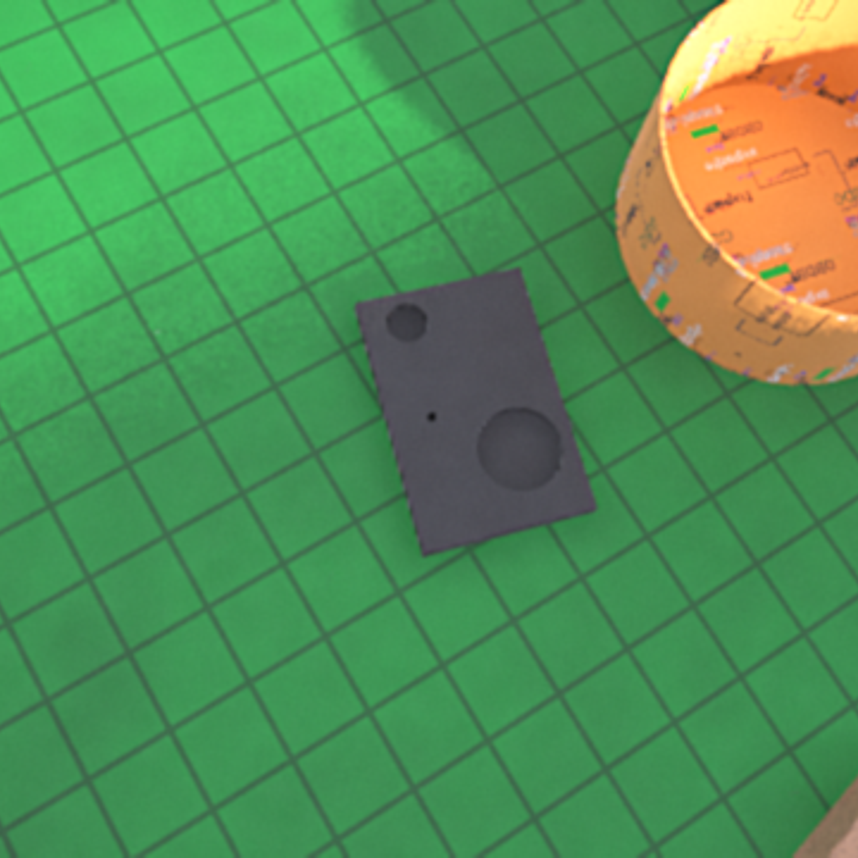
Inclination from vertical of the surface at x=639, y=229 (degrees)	0
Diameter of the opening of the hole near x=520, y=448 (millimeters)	38
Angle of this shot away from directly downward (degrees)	17
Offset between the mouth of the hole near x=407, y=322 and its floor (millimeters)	7
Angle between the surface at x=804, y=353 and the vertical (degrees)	0
